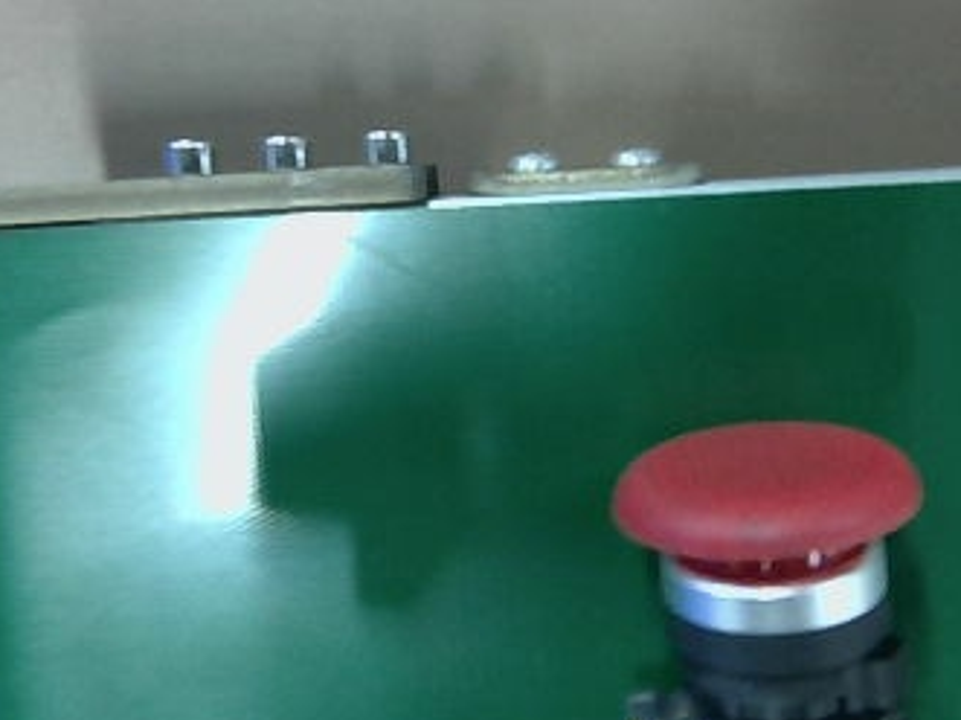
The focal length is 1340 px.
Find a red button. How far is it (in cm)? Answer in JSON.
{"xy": [773, 489], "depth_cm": 18.8}
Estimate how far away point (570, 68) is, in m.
0.249
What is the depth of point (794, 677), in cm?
19.0
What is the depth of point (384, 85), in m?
0.250
